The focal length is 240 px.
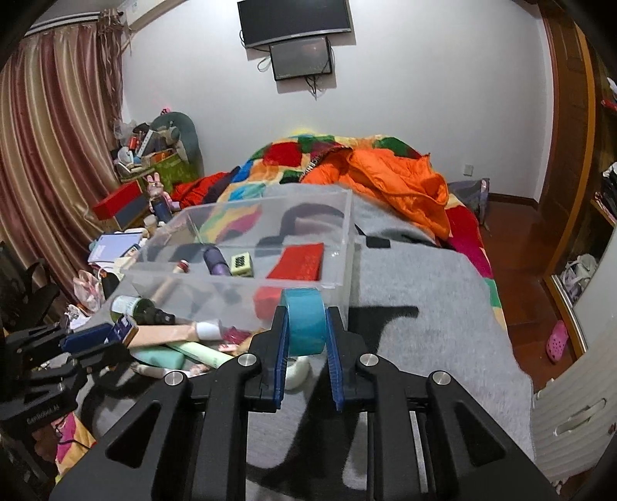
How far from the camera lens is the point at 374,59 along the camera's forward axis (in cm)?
113.7

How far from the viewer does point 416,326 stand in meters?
0.194

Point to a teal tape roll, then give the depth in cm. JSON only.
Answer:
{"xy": [304, 321], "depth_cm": 11.2}

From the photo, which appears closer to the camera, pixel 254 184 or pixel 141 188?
pixel 254 184

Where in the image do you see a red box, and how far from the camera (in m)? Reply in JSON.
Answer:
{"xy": [297, 262], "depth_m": 0.279}

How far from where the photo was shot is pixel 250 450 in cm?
12.7

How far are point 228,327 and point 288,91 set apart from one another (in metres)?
1.703

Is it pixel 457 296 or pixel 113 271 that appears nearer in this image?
pixel 457 296

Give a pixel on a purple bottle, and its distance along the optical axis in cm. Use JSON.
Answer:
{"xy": [216, 260], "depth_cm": 28.9}

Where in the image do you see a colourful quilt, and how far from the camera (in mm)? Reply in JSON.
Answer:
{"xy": [283, 154], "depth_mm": 847}

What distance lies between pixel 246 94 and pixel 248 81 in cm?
10.1

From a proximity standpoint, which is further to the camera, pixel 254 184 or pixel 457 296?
pixel 254 184

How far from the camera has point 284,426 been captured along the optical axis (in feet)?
0.472

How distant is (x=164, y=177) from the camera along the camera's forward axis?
146.9 centimetres

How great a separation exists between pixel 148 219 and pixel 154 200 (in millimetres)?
109

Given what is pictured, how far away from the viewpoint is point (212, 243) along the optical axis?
37.1 centimetres

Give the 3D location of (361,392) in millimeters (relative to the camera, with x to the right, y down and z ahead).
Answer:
(18, 43, 65)

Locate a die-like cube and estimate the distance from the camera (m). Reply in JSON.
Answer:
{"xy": [242, 264], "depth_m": 0.286}

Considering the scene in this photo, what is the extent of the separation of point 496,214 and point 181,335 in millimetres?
2138

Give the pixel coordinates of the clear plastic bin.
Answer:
(339, 251)

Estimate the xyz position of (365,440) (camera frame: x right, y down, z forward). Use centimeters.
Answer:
(4.4, 13.3, 12.9)

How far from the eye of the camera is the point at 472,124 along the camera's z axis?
124.8 cm

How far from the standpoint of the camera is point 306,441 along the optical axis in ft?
0.434
